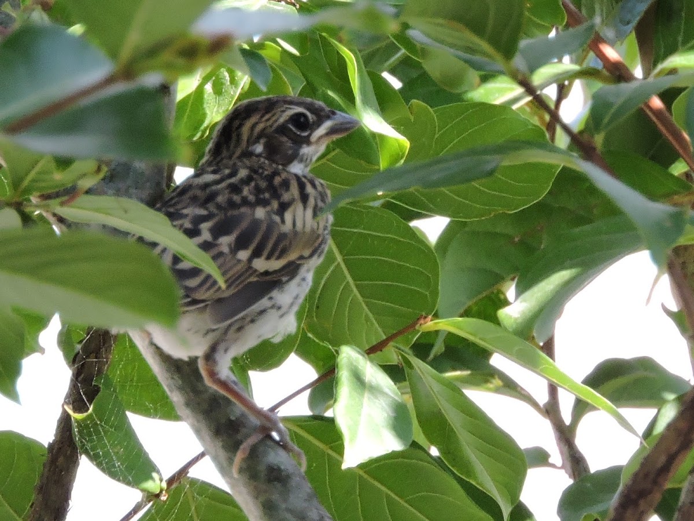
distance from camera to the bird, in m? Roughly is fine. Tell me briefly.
Approximately 0.29 meters.
